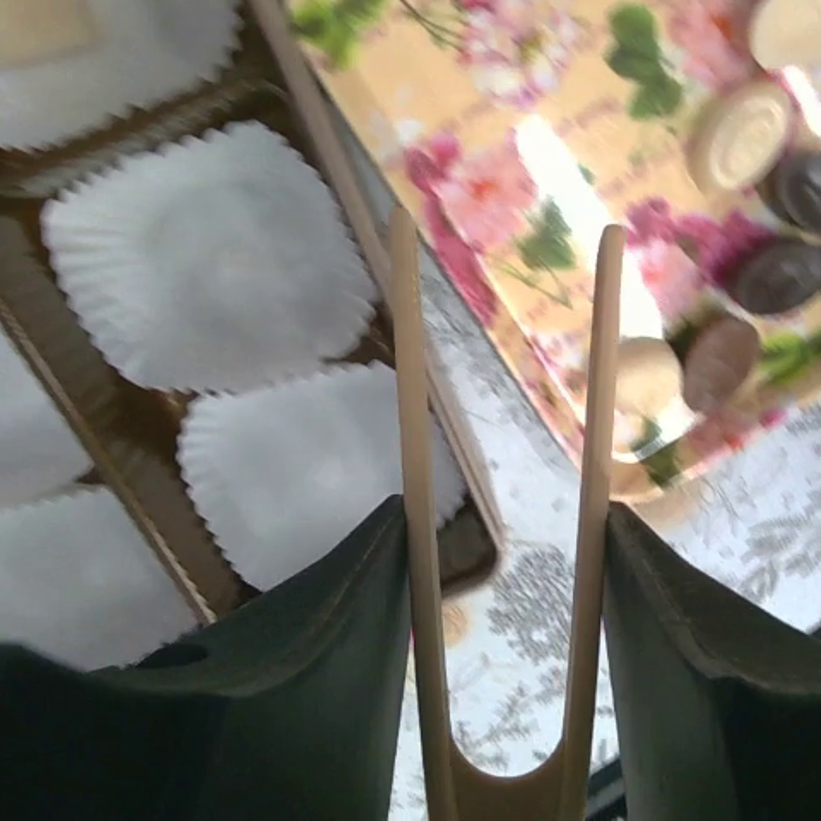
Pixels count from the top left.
### Which way across the photo must the flowered tray located at (520, 103) be dragged so that it reaches the white paper cup located at (289, 445)? Pick right or left.
A: right B: left
B

### Direction check: does moving the white paper cup located at (289, 445) to the chocolate located at (787, 272) mean going left or right in the image?
A: left B: right
B

### Judging by the image, which way, down or up, should the flowered tray located at (520, 103) go to reach the chocolate located at (787, 272)?
A: down B: up
A

